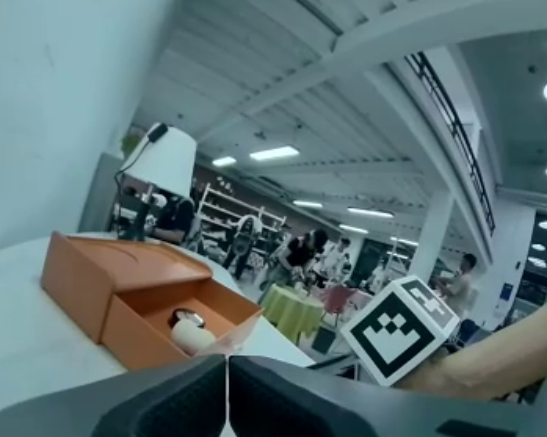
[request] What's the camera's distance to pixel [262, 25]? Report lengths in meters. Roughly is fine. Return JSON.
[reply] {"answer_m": 1.8}
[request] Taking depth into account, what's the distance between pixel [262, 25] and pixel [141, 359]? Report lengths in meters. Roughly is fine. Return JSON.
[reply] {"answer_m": 2.5}
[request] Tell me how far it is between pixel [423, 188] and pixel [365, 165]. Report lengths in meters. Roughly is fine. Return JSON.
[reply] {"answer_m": 1.0}
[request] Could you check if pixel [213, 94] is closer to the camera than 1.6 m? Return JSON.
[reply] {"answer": false}
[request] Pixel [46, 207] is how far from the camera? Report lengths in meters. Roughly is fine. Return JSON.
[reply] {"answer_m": 0.4}
